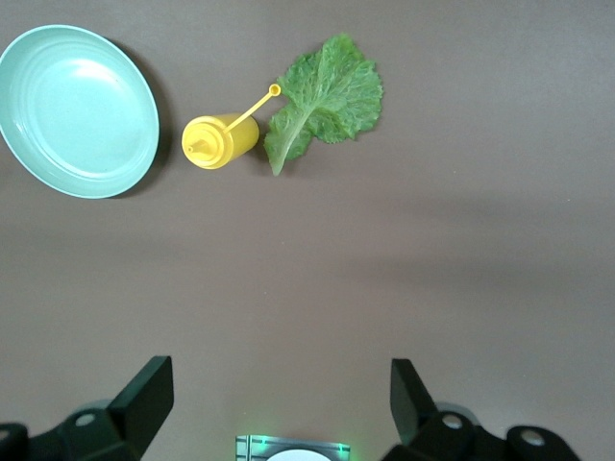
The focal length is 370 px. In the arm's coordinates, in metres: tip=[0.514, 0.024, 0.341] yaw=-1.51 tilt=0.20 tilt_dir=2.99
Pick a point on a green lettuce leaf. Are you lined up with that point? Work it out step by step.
Green lettuce leaf: pixel (332, 86)
Spot straight below the gripper: (309, 198)
Offset right in the picture: about 0.028 m
Offset up in the picture: about 0.138 m
Picture right, in the arm's axes = (cos(yaw), sin(yaw)) = (cos(-1.51), sin(-1.51)) = (0.061, -0.998)
Picture up, in the arm's axes = (-sin(yaw), cos(yaw)) = (0.998, 0.061)
Move = offset right * picture right + offset up * picture up = 0.028 * (0.061, -0.998) + 0.138 * (0.998, 0.061) = (0.139, -0.020) m
Target = tip + move = (0.514, 0.024) + (0.139, -0.020) = (0.653, 0.004) m
Distance to move = sqrt(0.139^2 + (-0.020)^2) = 0.140 m
Lined up (within 0.02 m)? 0.140 >= 0.02, so no
